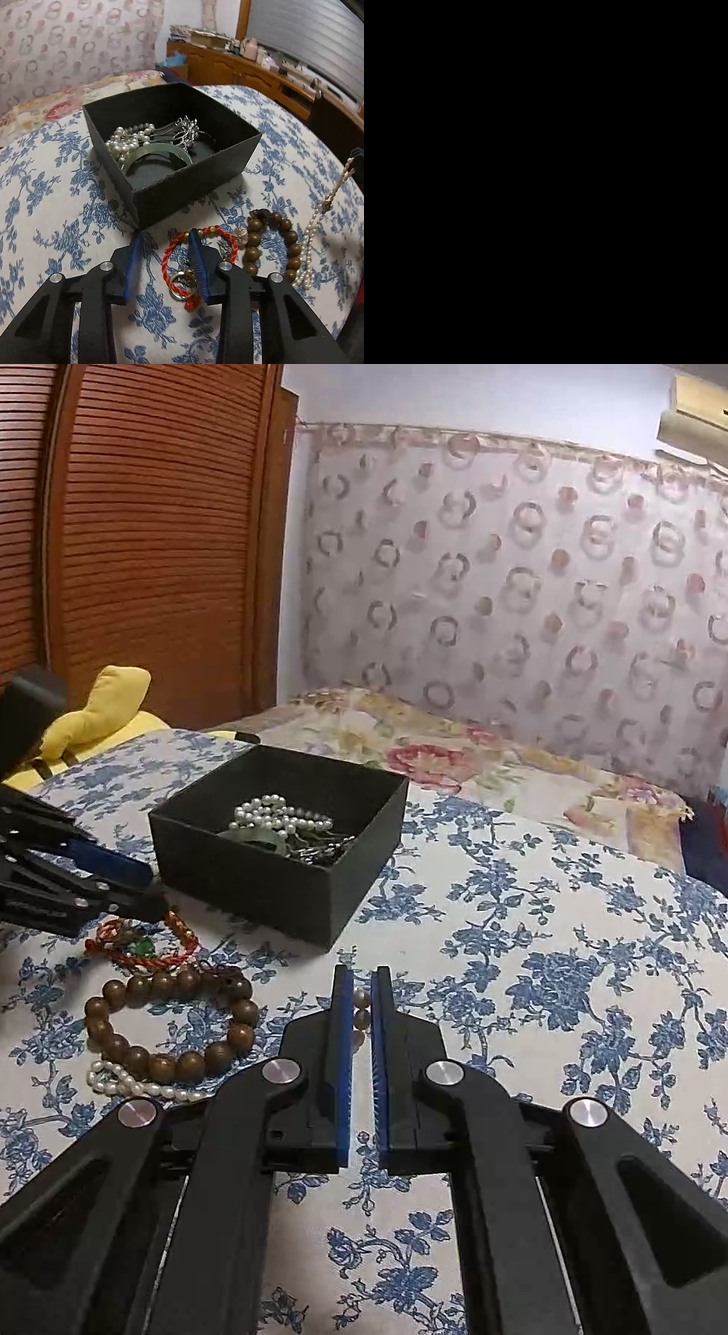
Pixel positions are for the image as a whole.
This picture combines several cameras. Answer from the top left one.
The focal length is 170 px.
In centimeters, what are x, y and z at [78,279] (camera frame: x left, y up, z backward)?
(5.0, -4.8, -6.3)

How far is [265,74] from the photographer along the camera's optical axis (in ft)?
3.375

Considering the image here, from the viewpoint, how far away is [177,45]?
5.125ft

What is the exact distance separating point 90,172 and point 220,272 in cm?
15.5

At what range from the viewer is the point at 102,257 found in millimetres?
113

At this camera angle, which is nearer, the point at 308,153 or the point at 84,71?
the point at 308,153

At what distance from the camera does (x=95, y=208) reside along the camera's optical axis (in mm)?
138

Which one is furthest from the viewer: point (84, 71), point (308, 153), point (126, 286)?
point (84, 71)

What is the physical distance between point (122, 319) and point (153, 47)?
2305 mm

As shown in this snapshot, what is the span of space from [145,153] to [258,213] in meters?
0.124

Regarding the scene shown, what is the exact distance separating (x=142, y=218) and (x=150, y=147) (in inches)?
3.18

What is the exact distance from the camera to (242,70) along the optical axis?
46.01 inches

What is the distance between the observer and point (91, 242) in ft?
0.390

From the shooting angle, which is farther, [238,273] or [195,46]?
[195,46]

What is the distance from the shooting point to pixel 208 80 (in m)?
1.499

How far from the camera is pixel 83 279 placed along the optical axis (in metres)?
0.063

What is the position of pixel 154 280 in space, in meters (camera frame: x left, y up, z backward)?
(0.019, -0.072, -0.110)
